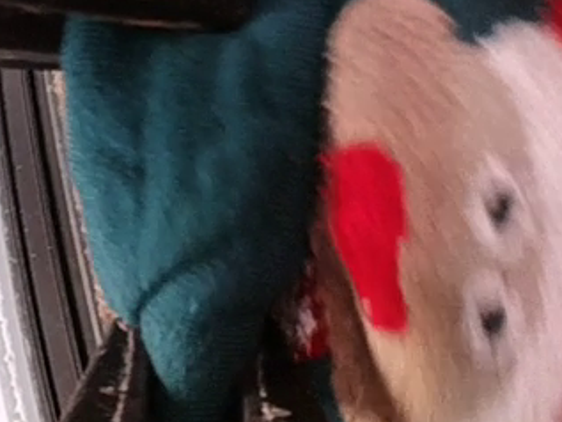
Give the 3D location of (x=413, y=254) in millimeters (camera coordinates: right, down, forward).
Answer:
(16, 5, 71)

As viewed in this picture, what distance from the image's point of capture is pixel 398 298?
7.3 cm

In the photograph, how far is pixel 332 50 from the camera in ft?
0.238

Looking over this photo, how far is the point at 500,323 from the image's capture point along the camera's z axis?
0.214ft

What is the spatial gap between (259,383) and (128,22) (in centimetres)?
4.4

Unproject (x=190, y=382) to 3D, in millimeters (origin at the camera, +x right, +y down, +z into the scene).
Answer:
(-10, 20, 69)

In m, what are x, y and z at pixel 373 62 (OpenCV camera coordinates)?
(0.011, -0.017, 0.070)

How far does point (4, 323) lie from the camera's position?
184 mm

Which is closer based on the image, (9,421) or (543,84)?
(543,84)

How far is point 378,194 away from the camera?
7.1 centimetres

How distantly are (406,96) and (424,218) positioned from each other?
1.4 cm

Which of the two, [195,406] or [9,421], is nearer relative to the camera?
[195,406]

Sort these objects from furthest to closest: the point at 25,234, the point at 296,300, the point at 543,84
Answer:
the point at 25,234
the point at 296,300
the point at 543,84

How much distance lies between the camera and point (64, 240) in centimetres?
15.2

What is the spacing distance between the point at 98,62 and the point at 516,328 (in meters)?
0.057

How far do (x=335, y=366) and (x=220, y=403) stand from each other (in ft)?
0.057

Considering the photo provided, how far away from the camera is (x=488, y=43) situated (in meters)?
0.062

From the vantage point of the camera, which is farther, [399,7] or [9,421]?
[9,421]

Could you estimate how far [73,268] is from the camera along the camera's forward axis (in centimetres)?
15.0

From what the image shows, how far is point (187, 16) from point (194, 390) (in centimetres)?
4.4

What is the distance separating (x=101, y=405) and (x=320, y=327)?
0.033 m

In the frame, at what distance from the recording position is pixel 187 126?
6.9 centimetres

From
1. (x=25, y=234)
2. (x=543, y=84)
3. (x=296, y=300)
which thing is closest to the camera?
(x=543, y=84)
